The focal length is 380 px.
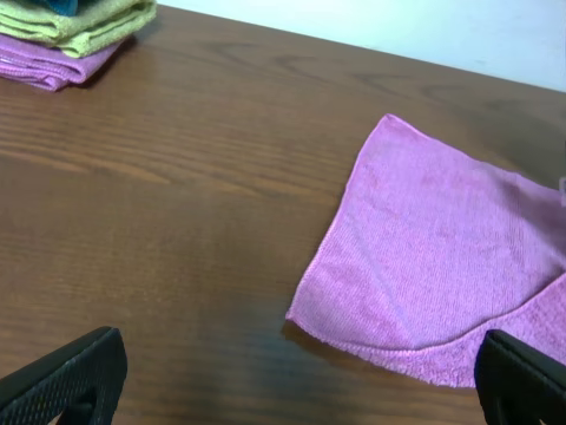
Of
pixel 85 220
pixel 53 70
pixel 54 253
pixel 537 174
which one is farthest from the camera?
pixel 537 174

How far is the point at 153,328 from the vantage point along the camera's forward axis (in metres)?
0.230

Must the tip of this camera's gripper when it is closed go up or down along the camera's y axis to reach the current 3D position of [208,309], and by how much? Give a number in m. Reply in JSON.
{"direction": "down", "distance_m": 0.028}

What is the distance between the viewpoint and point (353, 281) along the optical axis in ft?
0.918

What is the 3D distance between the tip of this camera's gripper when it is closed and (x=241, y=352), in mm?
146

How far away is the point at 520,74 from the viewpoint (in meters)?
0.627

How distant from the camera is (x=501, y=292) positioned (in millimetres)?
299

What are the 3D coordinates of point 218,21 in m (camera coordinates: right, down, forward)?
(-0.090, -0.269, 0.542)

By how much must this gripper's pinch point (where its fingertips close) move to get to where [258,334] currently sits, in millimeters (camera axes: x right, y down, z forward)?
(-18, 42, 144)

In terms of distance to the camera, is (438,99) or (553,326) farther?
(438,99)

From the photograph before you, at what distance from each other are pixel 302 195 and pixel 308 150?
0.215ft

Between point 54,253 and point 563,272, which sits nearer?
point 54,253

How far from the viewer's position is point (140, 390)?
0.206 metres

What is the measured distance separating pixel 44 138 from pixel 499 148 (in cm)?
48.1

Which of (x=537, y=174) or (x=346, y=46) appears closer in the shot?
(x=537, y=174)

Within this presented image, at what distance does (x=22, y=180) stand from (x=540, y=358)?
327mm

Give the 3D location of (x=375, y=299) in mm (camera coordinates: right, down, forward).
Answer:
(67, 62, 272)

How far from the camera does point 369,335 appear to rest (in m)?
0.253

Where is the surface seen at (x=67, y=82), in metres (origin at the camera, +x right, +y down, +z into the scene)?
(-0.202, -0.123, 0.365)

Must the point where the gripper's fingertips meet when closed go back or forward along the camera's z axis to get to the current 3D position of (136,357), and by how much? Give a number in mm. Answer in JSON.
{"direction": "forward", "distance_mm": 122}

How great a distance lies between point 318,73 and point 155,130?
9.47 inches

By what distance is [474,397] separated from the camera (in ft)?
0.774

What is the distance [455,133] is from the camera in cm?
46.0

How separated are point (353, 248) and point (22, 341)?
8.67 inches

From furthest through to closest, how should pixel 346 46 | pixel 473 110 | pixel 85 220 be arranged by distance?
pixel 346 46 > pixel 473 110 > pixel 85 220

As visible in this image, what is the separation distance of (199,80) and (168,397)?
330 millimetres

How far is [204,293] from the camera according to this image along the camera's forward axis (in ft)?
0.827
